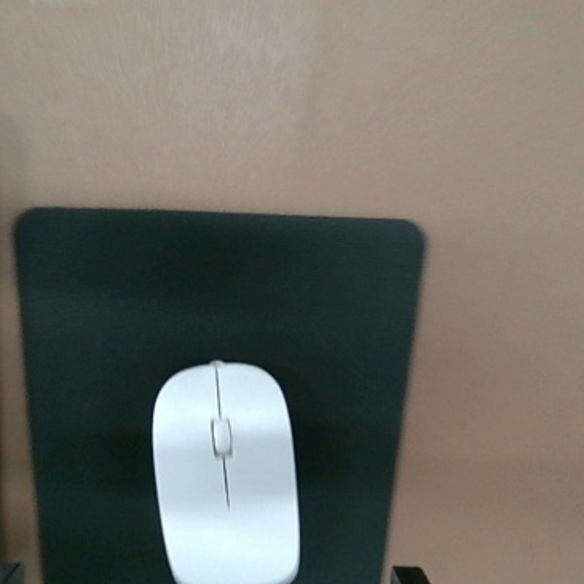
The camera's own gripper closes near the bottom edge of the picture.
(1) How far is the fingertip position from the mouse @ (224, 477)?
Solution: 83 mm.
